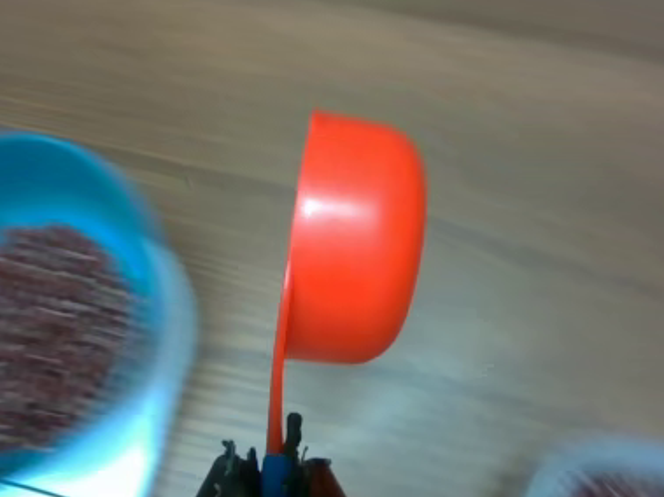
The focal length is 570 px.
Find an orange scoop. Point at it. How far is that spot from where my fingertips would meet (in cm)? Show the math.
Where the fingertips would meet: pixel (288, 487), depth ≈ 9.5 cm
Orange scoop: pixel (358, 221), depth ≈ 12.8 cm
Ahead = object depth - fingertip depth = 12.8 - 9.5 = 3.3 cm
Right of the fingertips ≈ 1.6 cm
Down from the fingertips ≈ -4.8 cm
Total distance = √(ahead² + right² + down²) = √(3.3² + 1.6² + (-4.8)²) = 6.0 cm
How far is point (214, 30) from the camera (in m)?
0.420
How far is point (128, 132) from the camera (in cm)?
39.6
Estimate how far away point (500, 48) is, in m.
0.398
